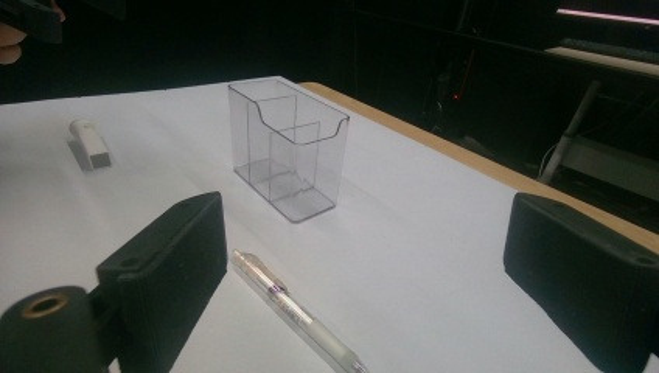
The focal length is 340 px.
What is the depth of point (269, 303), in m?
0.251
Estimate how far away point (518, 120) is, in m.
1.871
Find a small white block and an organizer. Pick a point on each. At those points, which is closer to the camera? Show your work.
Small white block: at (92, 143), depth ≈ 37.8 cm
Organizer: at (286, 148), depth ≈ 29.6 cm
Depths: 29.6 < 37.8
Answer: organizer
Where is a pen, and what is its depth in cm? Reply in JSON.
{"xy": [300, 316], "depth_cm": 24.2}
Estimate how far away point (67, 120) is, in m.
0.459
